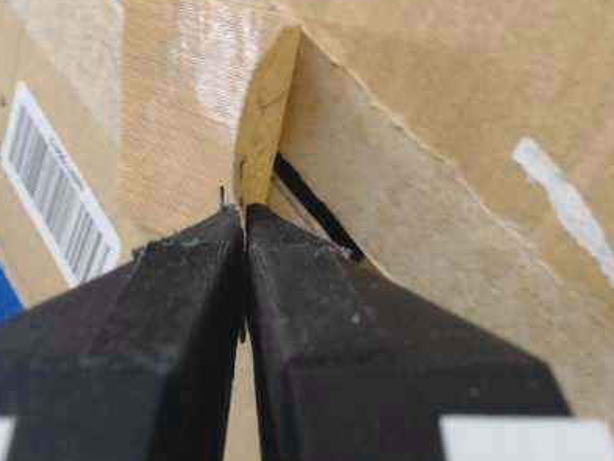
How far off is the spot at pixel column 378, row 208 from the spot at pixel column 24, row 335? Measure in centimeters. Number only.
8.9
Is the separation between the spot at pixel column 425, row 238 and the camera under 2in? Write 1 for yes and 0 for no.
0
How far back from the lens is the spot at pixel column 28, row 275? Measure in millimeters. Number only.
265
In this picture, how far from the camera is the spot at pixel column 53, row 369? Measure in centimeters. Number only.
7.3
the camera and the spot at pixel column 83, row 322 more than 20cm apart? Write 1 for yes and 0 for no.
0
